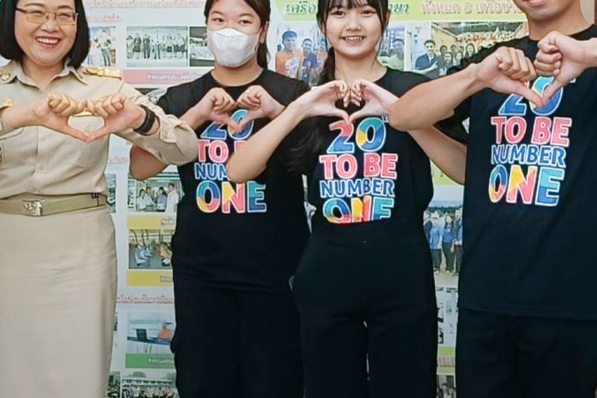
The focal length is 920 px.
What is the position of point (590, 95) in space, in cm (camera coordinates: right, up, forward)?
(65, 23, 209)

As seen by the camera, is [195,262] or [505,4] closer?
[195,262]

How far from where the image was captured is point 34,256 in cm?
224

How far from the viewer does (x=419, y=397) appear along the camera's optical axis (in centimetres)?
230

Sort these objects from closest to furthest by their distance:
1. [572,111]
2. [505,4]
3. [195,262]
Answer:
[572,111] < [195,262] < [505,4]

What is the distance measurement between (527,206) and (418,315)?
38 centimetres

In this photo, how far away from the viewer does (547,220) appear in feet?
6.83

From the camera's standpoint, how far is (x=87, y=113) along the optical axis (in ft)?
6.90

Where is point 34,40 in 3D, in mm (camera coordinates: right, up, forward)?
(-662, 397, 2243)

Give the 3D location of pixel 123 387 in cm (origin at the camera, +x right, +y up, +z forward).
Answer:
(-72, -78, 377)

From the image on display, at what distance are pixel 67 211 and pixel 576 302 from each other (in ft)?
4.00

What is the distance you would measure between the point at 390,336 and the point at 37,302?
87 centimetres

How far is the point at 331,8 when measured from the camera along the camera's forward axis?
2.28 metres

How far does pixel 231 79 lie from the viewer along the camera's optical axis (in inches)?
98.0

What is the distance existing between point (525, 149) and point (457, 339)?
495mm

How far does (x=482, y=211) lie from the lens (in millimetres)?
2175

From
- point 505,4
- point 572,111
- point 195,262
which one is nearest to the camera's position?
point 572,111

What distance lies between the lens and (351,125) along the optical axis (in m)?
2.30

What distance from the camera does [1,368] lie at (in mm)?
2279

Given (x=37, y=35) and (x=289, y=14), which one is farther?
(x=289, y=14)

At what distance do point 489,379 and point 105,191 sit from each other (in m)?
1.06

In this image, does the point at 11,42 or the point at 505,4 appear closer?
the point at 11,42

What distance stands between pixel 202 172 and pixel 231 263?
0.26 metres
